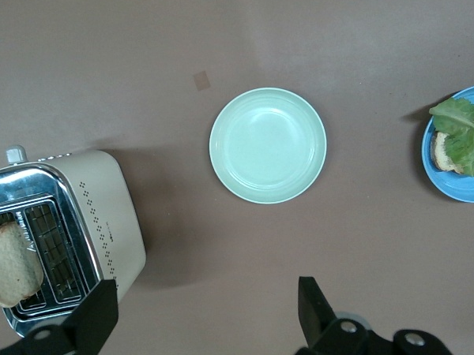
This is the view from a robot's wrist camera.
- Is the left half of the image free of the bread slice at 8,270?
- No.
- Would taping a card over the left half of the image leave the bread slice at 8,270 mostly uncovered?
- No.
